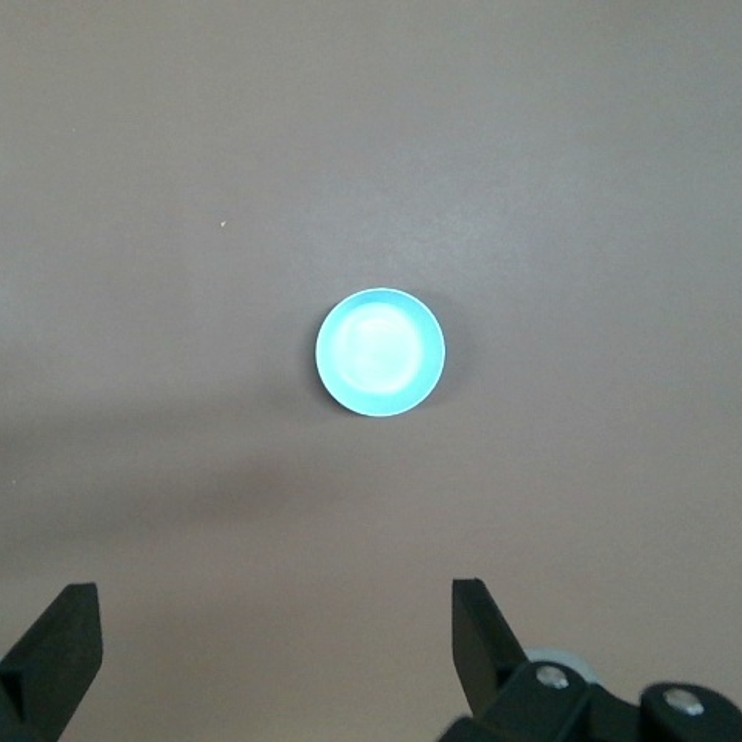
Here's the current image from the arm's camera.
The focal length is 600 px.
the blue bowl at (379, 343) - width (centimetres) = 12.1
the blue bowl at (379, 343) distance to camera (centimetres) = 58.3
